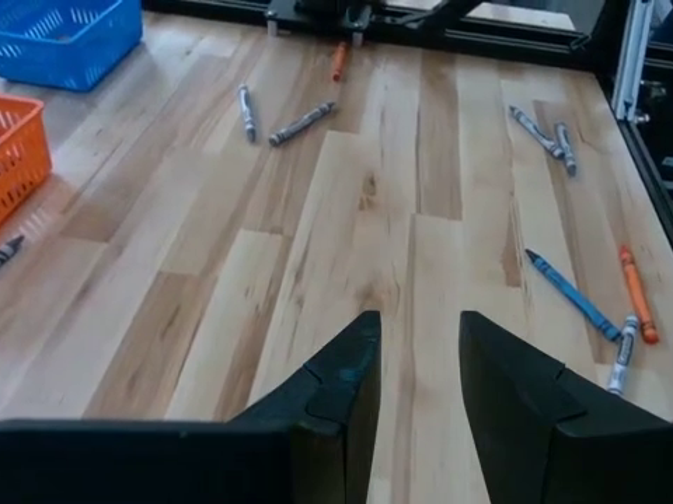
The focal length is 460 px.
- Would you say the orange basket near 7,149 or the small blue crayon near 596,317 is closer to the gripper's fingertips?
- the small blue crayon
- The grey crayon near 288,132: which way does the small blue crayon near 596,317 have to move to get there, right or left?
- left
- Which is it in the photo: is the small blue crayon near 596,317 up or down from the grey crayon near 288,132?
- down
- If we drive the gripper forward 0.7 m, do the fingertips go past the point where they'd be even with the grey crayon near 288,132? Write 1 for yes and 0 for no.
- 1
